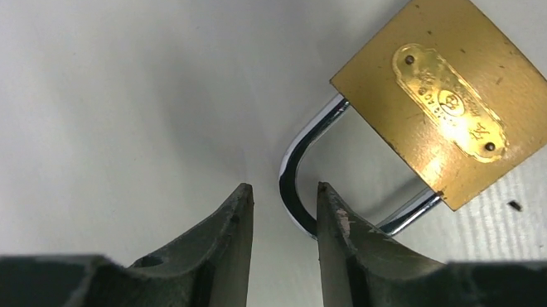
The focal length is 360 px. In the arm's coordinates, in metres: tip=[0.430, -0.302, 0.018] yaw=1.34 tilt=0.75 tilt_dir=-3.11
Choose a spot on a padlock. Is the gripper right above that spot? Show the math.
Padlock: at (452, 116)
Spot straight below the gripper: (286, 188)
Offset right in the image ≈ 0.061 m
Offset up in the image ≈ 0.033 m
Image right, in the arm's axes = (cos(yaw), sin(yaw)) = (cos(1.34), sin(1.34)) = (0.229, 0.973)
Image up, in the arm's axes = (-sin(yaw), cos(yaw)) = (-0.973, 0.229)
Move = offset right · image right + offset up · image up = 0.061 · (0.229, 0.973) + 0.033 · (-0.973, 0.229) = (-0.018, 0.067) m
Goal = tip + move = (0.430, -0.302) + (-0.018, 0.067) = (0.412, -0.235) m
Length of the move = √((-0.018)² + 0.067²) = 0.069 m
Lined up (within 0.02 m)? 0.069 ≥ 0.02, so no
